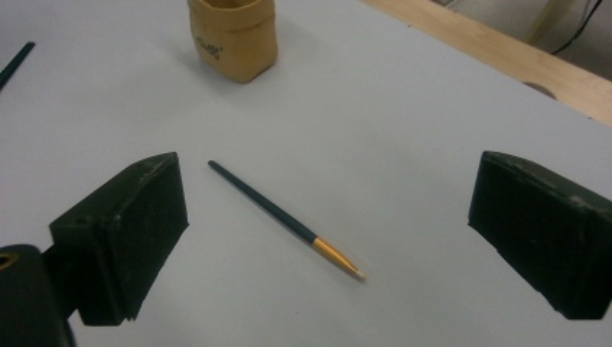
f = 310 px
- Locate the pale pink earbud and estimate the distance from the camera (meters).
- not found
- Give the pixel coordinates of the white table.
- x=403, y=130
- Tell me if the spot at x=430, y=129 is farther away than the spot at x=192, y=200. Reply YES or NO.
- YES
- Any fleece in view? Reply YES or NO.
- NO
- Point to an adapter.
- no adapter visible
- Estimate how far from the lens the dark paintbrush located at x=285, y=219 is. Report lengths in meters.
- 0.231 metres
